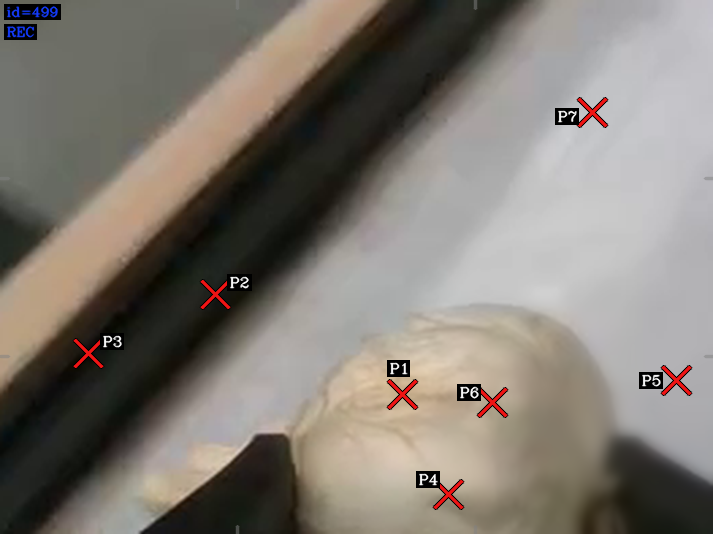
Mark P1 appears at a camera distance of 0.103 metres.
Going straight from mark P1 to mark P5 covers 0.110 metres.
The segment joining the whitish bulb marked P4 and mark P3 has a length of 0.104 metres.
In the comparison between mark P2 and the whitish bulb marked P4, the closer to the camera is the whitish bulb marked P4.
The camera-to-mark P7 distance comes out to 0.224 metres.
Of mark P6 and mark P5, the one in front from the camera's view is mark P6.
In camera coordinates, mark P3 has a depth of 0.173 metres.
